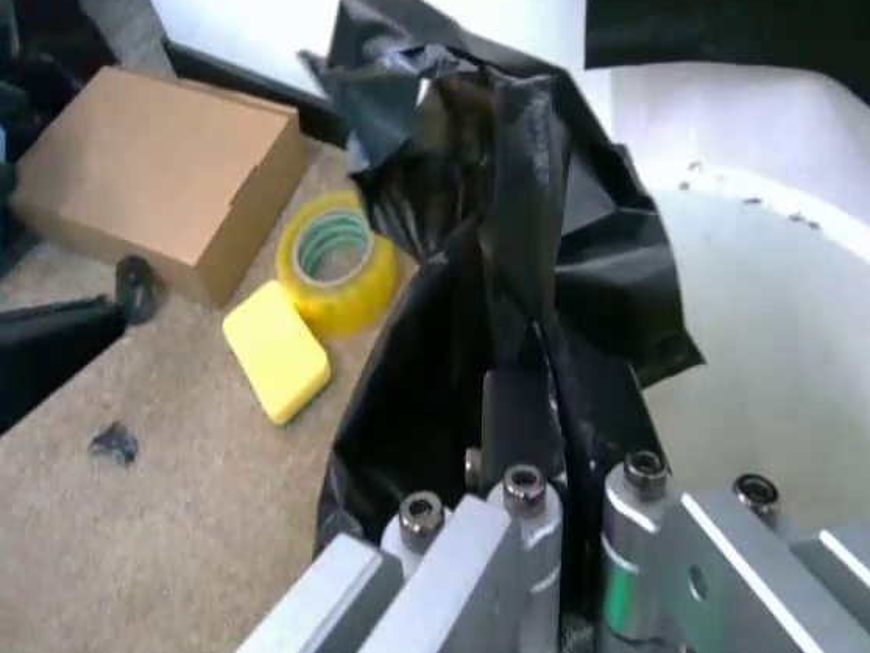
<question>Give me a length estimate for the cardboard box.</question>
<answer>Looks like 29.7 centimetres.</answer>
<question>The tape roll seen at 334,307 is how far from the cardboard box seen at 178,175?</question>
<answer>Just about 23.1 centimetres.</answer>
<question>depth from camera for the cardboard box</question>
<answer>The cardboard box sits about 56.5 centimetres away.</answer>
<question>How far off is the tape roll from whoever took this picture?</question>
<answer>The depth is 50.9 centimetres.</answer>
